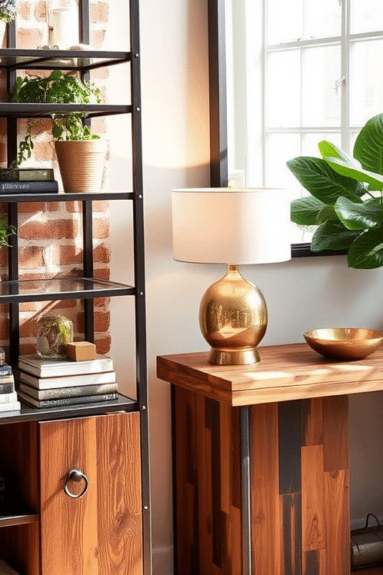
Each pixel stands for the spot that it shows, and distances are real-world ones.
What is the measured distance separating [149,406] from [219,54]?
3.66 ft

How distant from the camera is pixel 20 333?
328 cm

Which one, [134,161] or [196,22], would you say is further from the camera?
[196,22]

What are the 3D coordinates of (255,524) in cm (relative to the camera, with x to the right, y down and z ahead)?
(18, 66, 326)

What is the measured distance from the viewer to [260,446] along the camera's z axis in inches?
128

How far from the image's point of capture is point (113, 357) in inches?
136

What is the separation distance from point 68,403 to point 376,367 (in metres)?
0.92

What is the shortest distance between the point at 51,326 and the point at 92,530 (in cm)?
55

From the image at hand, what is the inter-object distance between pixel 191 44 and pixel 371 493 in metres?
1.67

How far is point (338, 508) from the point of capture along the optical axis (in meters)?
3.40

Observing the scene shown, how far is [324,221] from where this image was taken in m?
3.57

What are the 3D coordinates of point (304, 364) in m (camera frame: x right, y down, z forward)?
(0.33, 0.22, 3.33)

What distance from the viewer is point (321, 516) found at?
3368 millimetres

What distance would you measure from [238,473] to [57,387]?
0.59 metres

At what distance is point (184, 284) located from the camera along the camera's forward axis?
3.57 m

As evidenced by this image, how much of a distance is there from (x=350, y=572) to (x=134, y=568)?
0.81 metres

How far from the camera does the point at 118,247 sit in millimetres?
3425

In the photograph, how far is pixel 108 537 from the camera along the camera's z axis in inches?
118

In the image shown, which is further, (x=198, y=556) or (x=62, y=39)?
(x=198, y=556)

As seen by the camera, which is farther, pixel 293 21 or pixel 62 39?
pixel 293 21

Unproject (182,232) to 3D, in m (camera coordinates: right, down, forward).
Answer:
(-0.03, -0.16, 3.25)
